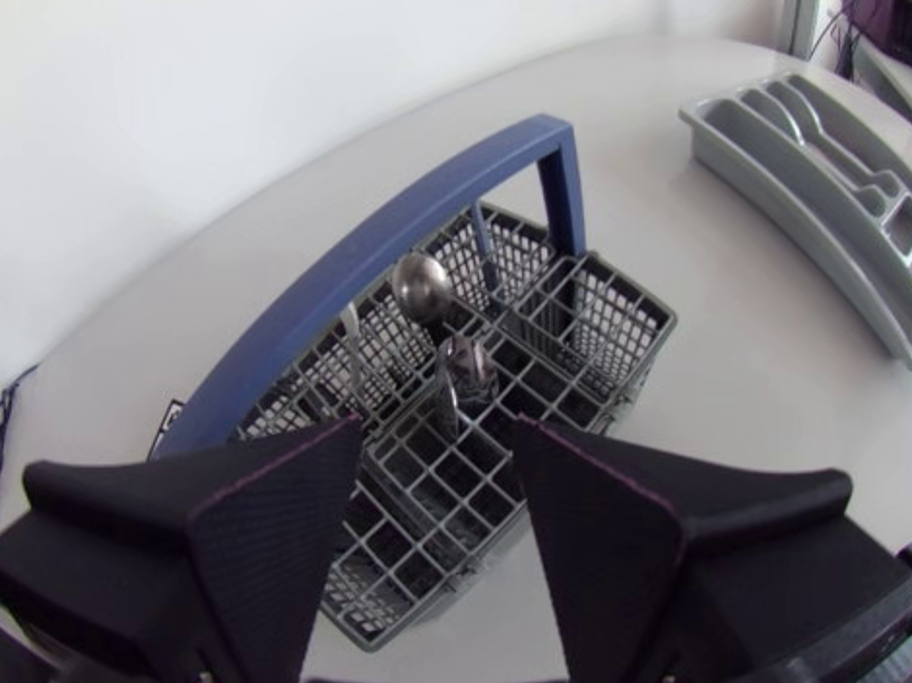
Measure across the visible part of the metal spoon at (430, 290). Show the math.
Physical size ≈ 2.7 cm
Edges: (406, 315), (444, 276)
Size in the image = √((444 − 406)² + (315 − 276)²) = 54 px
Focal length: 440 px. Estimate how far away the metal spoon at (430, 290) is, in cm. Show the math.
Distance = focal length × physical size / size in the image = 440 × 2.7 / 54 = 22.0 cm
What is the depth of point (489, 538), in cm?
16.2
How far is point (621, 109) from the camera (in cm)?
48.5
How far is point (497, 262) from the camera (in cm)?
24.0
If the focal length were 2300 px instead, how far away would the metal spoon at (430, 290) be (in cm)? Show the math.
Distance = focal length × physical size / size in the image = 2300 × 2.7 / 54 = 115.0 cm
